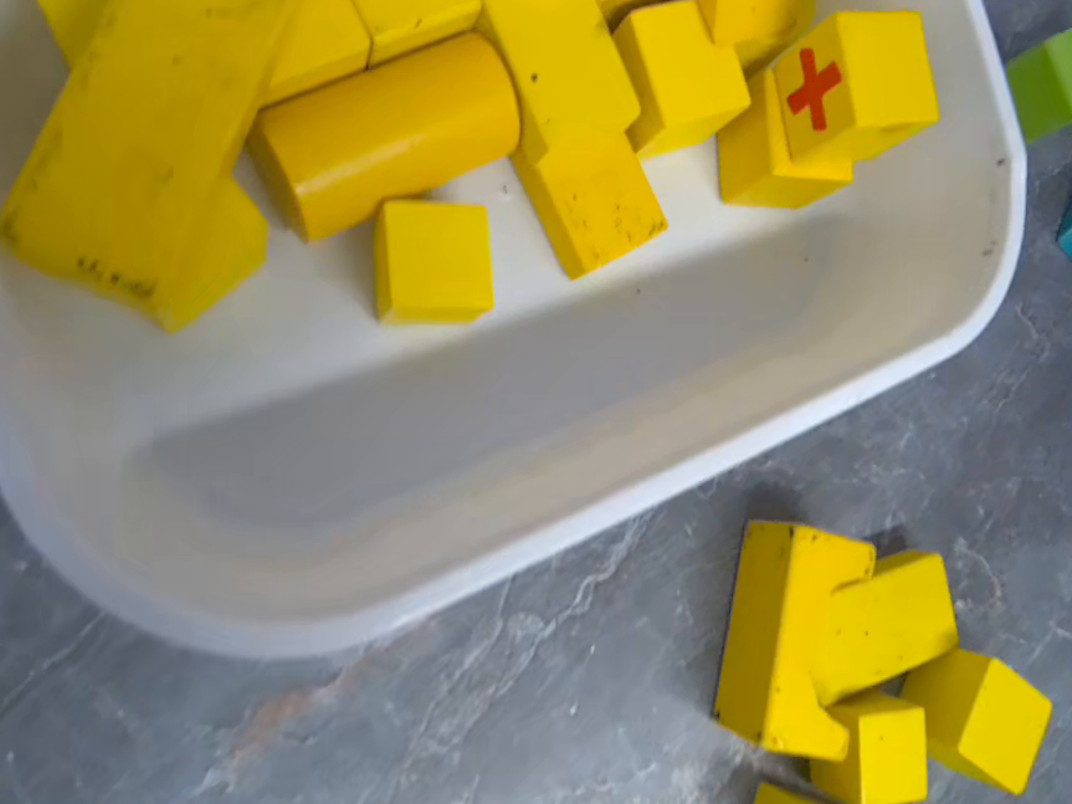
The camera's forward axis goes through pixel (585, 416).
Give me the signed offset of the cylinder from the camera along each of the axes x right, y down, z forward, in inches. (-2.0, -2.5, 7.8)
